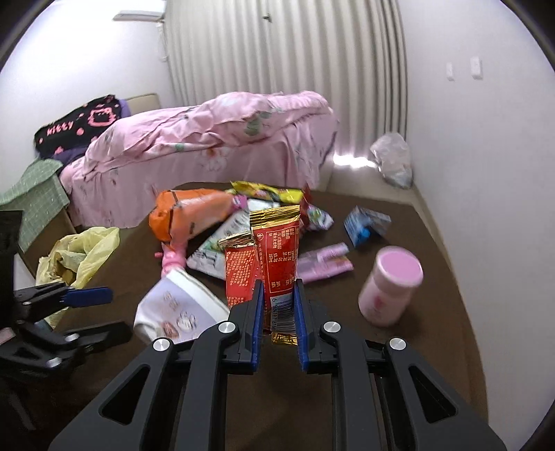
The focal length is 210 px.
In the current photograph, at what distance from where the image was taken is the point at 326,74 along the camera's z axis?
64.53 inches

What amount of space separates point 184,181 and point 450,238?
1188 millimetres

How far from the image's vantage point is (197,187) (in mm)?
465

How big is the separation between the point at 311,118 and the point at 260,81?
1.632 metres

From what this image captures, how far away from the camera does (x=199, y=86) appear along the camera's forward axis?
80.24 inches

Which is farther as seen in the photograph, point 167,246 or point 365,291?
point 167,246

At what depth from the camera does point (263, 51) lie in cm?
164.5

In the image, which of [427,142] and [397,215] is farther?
[427,142]

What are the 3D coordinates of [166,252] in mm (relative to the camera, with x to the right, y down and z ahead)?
(-144, 25, 249)

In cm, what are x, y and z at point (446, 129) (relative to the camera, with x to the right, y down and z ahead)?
(93.7, -57.7, 81.5)

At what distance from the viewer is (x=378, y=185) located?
1.567 m

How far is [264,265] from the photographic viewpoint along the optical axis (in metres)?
0.109

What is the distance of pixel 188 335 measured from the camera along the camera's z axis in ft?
0.489

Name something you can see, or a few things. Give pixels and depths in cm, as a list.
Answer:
- brown table (436, 341): 16.5 cm
- pink jar (392, 288): 16.9 cm
- pink cover (215, 138): 48.9 cm
- blue wrapper (364, 225): 29.0 cm

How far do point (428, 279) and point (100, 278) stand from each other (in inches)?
18.69

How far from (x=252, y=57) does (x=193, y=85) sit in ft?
2.772

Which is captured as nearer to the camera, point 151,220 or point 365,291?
point 365,291

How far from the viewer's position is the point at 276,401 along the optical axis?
0.138m
